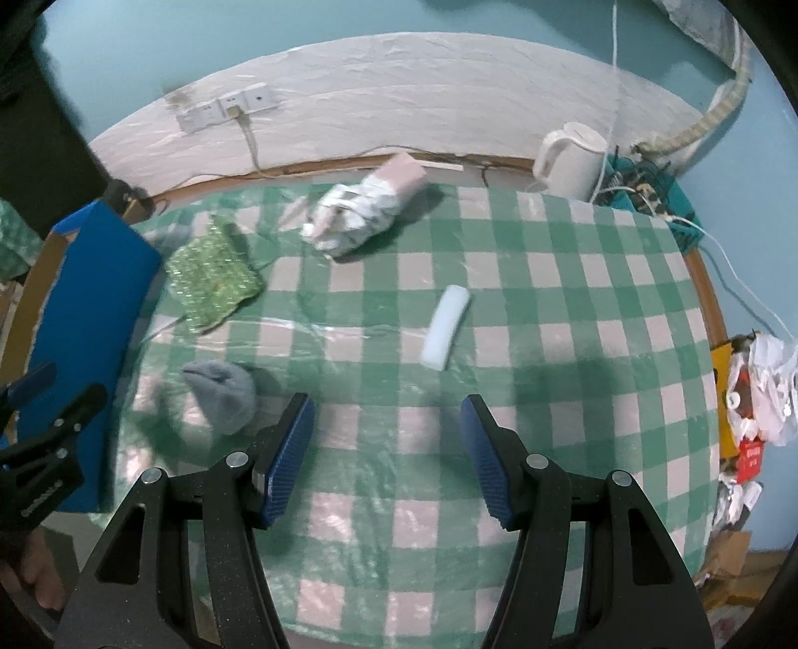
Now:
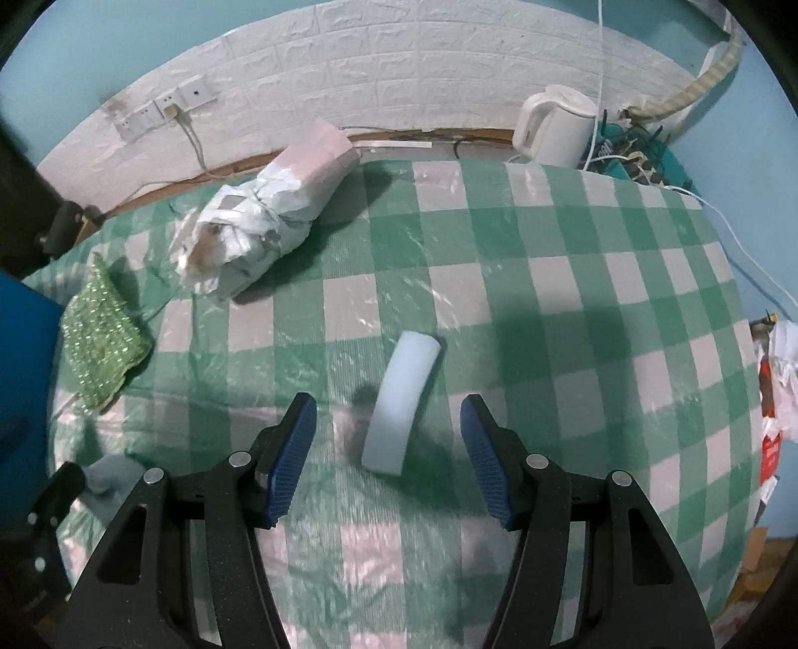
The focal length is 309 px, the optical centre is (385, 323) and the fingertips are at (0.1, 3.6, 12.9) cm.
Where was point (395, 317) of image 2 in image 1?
[443, 279]
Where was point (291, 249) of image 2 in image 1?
[380, 231]
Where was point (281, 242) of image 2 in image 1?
[377, 225]
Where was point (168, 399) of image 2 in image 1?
[275, 322]
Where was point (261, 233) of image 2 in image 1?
[369, 217]
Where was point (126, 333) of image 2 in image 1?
[243, 274]
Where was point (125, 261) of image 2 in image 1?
[234, 226]
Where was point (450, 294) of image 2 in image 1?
[478, 269]
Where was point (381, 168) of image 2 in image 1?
[437, 188]
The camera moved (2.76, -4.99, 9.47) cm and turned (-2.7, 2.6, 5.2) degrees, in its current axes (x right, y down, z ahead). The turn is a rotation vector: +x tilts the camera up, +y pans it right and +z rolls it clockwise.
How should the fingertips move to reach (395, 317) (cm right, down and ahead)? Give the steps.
In image 1: (443, 279)
Lens distortion: small
With the camera's turn undone = (443, 279) rotated by (2.7, -2.6, -5.2) degrees = (424, 260)
Disparity in y = 260 - 317 = -57 px
Pixels from centre = 260 - 323 = -63 px
Depth = (focal length * move down - pixels from centre * move ahead) / disparity = (309 * (-4.99) - (-63) * 9.47) / (-57) = (-1541.91 - (-596.61)) / (-57) = -945.3 / (-57) = 16.6 cm
Right of the camera = (x - centre x) * depth / focal length = (395 - 385) * 16.6 / 309 = 0.5 cm
Down from the camera = (y - centre y) * depth / focal length = (317 - 323) * 16.6 / 309 = -0.3 cm
From the fingertips = (right, down, depth) - fingertips = (0.5, -0.3, 16.6) - (0.1, 3.6, 12.9) = (0.4, -3.9, 3.7) cm
If I closed now, would that point be between the fingertips? no
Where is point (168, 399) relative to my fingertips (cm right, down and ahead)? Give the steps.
In image 1: (275, 322)
Lens distortion: too large to triangulate
Depth by eye ≈ 15.0 cm
Right of the camera ≈ -13.3 cm
Down from the camera ≈ 4.6 cm
From the fingertips = (right, down, depth) - fingertips = (-13.3, 4.6, 15.0) - (0.1, 3.6, 12.9) = (-13.4, 1.0, 2.1) cm
If I closed now, would that point be between the fingertips? no
